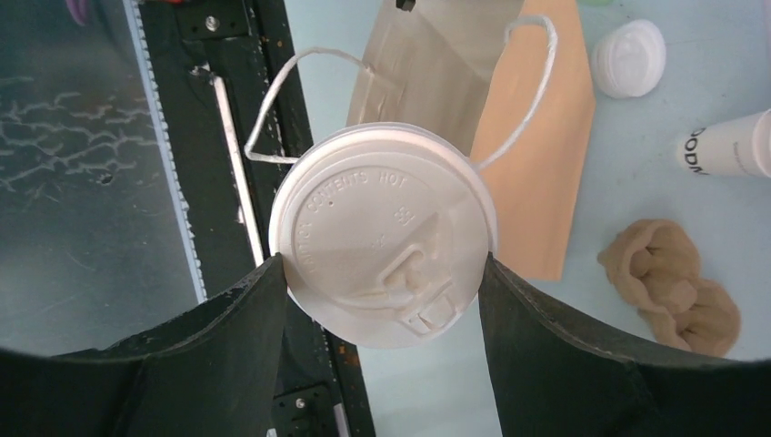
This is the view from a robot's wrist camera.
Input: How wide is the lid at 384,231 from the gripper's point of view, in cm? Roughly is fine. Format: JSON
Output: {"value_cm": 8}
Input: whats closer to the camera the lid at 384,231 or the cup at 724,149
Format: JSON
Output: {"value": "lid"}
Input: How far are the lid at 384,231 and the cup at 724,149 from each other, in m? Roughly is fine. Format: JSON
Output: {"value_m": 0.57}
